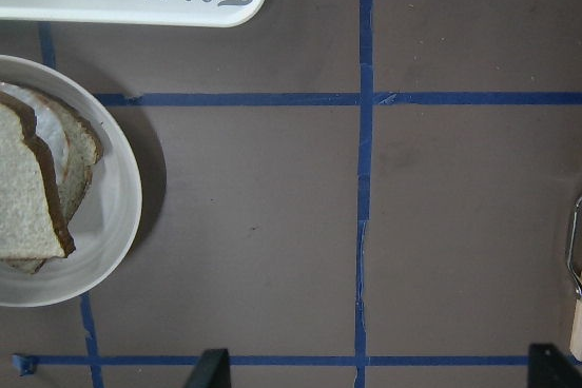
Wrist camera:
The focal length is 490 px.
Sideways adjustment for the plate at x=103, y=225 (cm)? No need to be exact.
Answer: Maybe 21 centimeters left.
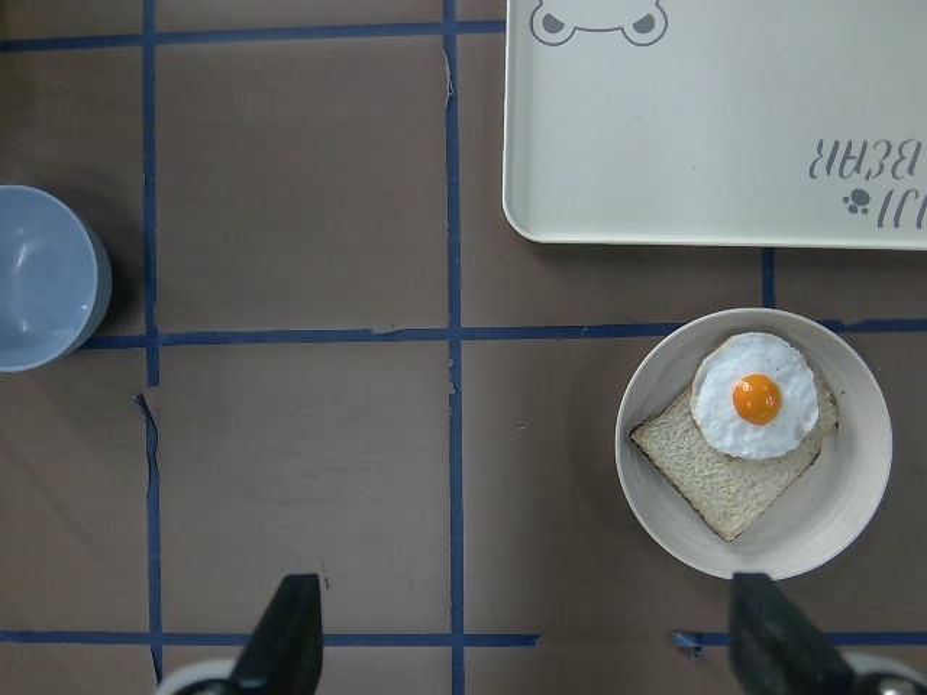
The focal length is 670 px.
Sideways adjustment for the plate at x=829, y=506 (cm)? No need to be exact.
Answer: Maybe 26 centimeters right.
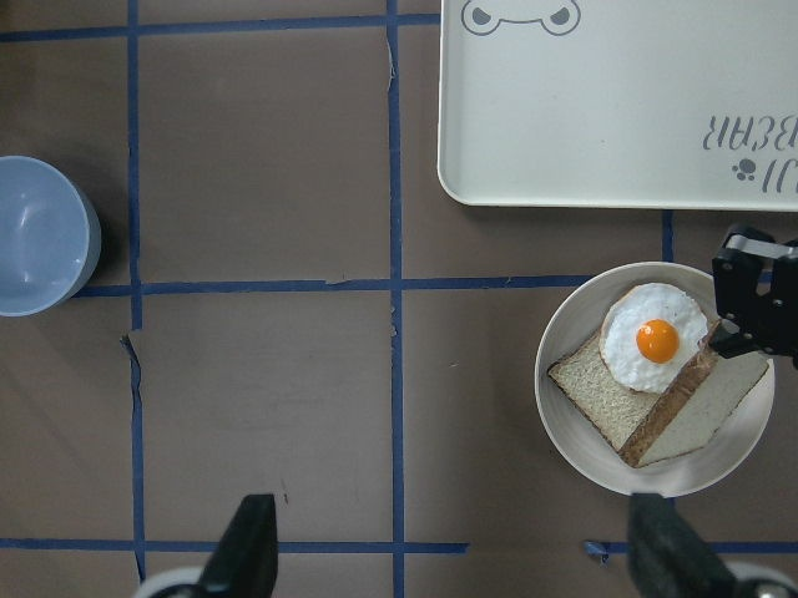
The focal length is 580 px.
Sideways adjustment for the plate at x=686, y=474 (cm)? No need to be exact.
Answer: Maybe 23 centimeters right.
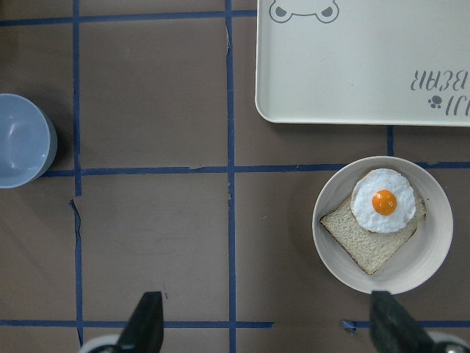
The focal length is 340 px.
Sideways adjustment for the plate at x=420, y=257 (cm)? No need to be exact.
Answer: Maybe 25 centimeters right.
